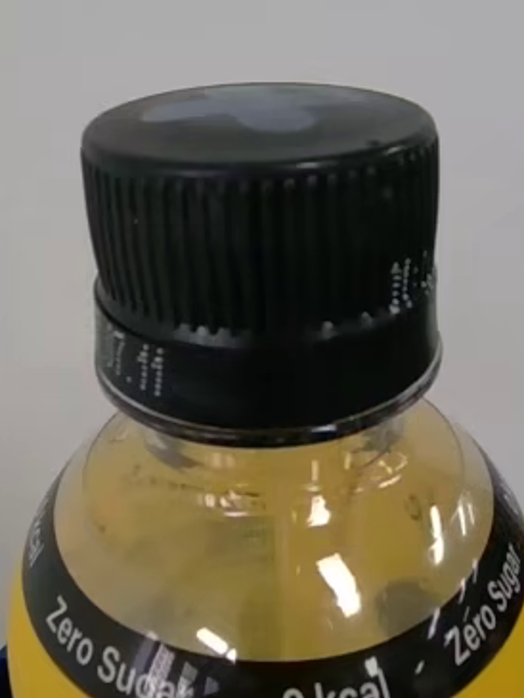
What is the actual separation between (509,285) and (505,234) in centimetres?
2.7

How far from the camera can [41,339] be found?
0.868 feet

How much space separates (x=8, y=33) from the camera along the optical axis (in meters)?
0.231

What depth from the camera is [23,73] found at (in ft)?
0.773

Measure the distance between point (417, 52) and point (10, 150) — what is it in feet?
0.498

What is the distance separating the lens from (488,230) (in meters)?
0.327

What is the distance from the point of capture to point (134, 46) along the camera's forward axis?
0.246 meters

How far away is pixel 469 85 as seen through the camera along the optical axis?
29.5 cm

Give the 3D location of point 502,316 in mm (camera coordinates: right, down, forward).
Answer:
(113, -15, 351)

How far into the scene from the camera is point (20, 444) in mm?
275

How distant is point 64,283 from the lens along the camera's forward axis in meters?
0.262

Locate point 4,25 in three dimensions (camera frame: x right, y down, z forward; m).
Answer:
(-0.077, -0.097, 0.230)
